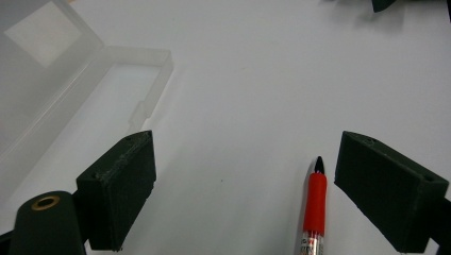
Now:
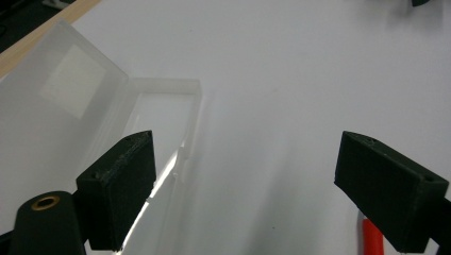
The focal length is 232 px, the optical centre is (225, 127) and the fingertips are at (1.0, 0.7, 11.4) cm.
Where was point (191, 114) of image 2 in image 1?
[158, 79]
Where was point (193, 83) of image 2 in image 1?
[163, 54]
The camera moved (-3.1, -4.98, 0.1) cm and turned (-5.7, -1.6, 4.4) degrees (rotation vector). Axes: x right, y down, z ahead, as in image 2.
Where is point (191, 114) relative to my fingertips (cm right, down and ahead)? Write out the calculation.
Match in image 1: (158, 79)
Lens distortion: small
With the camera's turn undone = (158, 79) rotated by (5.7, 1.6, -4.4) degrees = (159, 60)
Disparity in y = 60 - 114 = -54 px
Pixels from centre = 60 - 127 = -67 px
Depth = (focal length * move down - pixels from centre * move ahead) / disparity = (232 * (-4.98) - (-67) * 0.1) / (-54) = (-1155.36 - (-6.7)) / (-54) = -1148.66 / (-54) = 21.3 cm
Right of the camera = (x - centre x) * depth / focal length = (191 - 225) * 21.3 / 232 = -3.1 cm
Down from the camera = (y - centre y) * depth / focal length = (114 - 127) * 21.3 / 232 = -1.2 cm
From the fingertips = (right, down, depth) - fingertips = (-3.1, -1.2, 21.3) - (1.0, 0.7, 11.4) = (-4.1, -1.9, 9.9) cm
If I closed now, would that point be between the fingertips? no
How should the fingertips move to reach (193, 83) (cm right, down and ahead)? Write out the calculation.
Match in image 1: (163, 54)
Lens distortion: small
With the camera's turn undone = (163, 54) rotated by (5.7, 1.6, -4.4) degrees = (161, 33)
Disparity in y = 33 - 83 = -50 px
Pixels from centre = 33 - 127 = -94 px
Depth = (focal length * move down - pixels from centre * move ahead) / disparity = (232 * (-4.98) - (-94) * 0.1) / (-50) = (-1155.36 - (-9.4)) / (-50) = -1145.96 / (-50) = 22.9 cm
Right of the camera = (x - centre x) * depth / focal length = (193 - 225) * 22.9 / 232 = -3.2 cm
Down from the camera = (y - centre y) * depth / focal length = (83 - 127) * 22.9 / 232 = -4.3 cm
From the fingertips = (right, down, depth) - fingertips = (-3.2, -4.3, 22.9) - (1.0, 0.7, 11.4) = (-4.2, -5.0, 11.5) cm
If I closed now, would that point be between the fingertips? no
